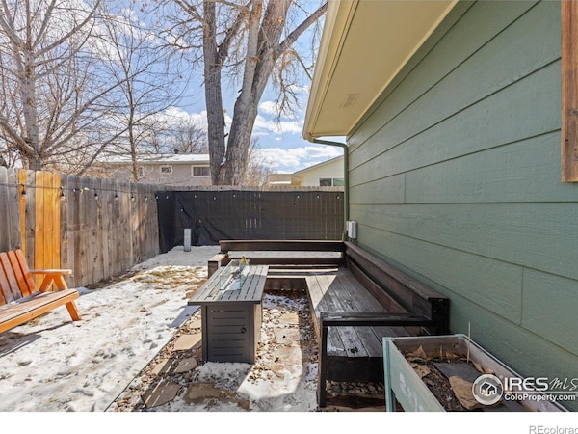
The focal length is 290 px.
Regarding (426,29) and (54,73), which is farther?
(54,73)

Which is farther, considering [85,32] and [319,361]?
[85,32]

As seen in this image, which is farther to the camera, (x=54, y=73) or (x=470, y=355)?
(x=54, y=73)

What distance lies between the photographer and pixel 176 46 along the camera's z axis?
721cm

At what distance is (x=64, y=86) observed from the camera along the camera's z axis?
19.1 ft

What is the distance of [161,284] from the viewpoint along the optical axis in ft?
13.6

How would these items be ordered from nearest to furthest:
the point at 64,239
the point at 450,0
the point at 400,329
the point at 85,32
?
the point at 450,0
the point at 400,329
the point at 64,239
the point at 85,32

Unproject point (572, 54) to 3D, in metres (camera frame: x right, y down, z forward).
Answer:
(0.83, -0.47, 0.86)

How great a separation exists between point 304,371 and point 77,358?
174cm

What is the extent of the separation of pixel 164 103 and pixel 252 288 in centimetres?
704

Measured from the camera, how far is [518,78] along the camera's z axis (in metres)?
1.10

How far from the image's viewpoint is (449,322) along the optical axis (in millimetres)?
1568

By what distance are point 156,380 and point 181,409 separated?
0.39 metres

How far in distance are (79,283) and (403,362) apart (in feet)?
13.9

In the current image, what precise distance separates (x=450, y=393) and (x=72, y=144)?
7.56m

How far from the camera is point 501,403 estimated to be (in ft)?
3.13

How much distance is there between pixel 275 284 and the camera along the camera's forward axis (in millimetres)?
3567

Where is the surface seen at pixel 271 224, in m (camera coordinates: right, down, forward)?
(-0.46, 0.19, 7.37)

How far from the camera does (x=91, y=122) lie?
6.13 metres

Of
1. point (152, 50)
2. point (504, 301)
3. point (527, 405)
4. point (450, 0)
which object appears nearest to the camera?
point (527, 405)

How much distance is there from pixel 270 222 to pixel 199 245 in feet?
6.26

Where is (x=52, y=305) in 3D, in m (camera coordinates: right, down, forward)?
(-2.08, 0.78, 2.47)

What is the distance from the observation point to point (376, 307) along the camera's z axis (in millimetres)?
2259
